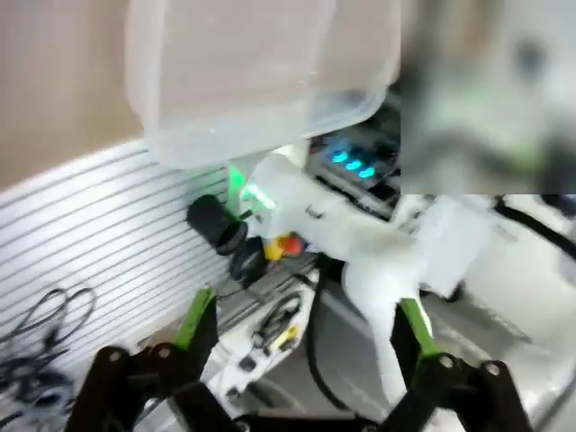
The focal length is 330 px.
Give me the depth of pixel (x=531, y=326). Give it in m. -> 2.59 m
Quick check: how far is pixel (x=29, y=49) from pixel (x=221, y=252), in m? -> 0.50 m
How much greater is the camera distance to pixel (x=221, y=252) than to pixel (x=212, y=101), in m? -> 0.27 m
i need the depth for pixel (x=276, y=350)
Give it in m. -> 1.21 m
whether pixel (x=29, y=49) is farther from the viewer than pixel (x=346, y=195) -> no
